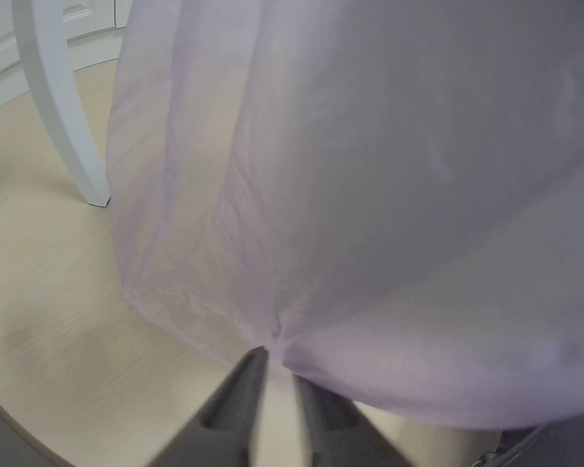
Input: Does the spot at pixel (85,266) or the spot at pixel (116,394) sit farther from the camera?
Output: In terms of distance to the camera, between the spot at pixel (85,266) and the spot at pixel (116,394) the larger belongs to the spot at pixel (85,266).
Input: Give me the depth of the spot at pixel (102,317). (Unit: centimetres)
Output: From where the picture was taken, the spot at pixel (102,317) is about 13 cm away.
Input: Is the spot at pixel (163,338) more than 20 cm from where the picture was taken? (yes/no)
Output: no
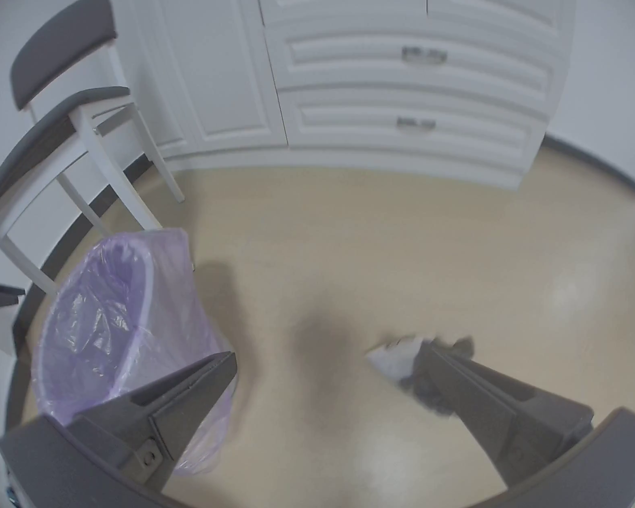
Input: Does the spot at pixel (315,420) or the spot at pixel (290,166) sit farther from the camera?
Output: In terms of distance to the camera, between the spot at pixel (315,420) and the spot at pixel (290,166) the larger belongs to the spot at pixel (290,166).
Input: Give me the depth of the spot at pixel (233,280). (Unit: centimetres)
Output: From where the picture was taken, the spot at pixel (233,280) is about 45 cm away.
Input: Is the spot at pixel (263,437) more than 60 cm from where the picture was taken? (yes/no)
Output: no
